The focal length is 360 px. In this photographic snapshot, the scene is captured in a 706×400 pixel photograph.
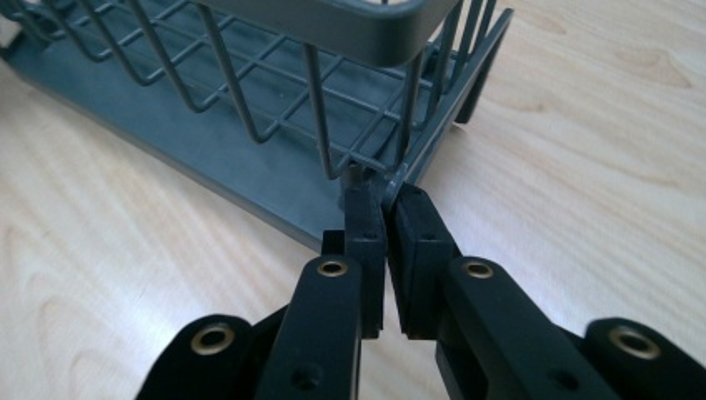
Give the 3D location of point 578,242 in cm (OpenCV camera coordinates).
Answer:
(9.4, 1.8, 14.9)

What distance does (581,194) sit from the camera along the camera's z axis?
159 mm

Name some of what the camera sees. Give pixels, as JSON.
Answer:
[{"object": "matching corner wire", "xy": [407, 110]}]

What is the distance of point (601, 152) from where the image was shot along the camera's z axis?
0.553 ft

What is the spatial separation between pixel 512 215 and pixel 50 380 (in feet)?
0.632

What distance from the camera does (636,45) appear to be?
199 mm

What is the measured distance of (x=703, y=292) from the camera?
13.8 centimetres

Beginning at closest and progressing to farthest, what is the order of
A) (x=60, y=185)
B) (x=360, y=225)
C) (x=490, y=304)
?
(x=490, y=304) → (x=360, y=225) → (x=60, y=185)

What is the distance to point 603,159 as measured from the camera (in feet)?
0.548

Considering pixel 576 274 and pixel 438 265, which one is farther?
pixel 576 274

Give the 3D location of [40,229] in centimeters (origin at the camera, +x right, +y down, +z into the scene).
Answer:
(-14.2, 1.3, 16.4)

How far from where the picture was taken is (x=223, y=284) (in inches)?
5.83

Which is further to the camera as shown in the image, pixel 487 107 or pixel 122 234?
pixel 487 107

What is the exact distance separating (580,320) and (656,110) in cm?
11.9

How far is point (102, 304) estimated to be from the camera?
0.146 m

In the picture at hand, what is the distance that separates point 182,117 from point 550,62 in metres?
0.190

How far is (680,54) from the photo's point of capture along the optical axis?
0.195 metres

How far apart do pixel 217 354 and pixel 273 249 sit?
4.00 inches
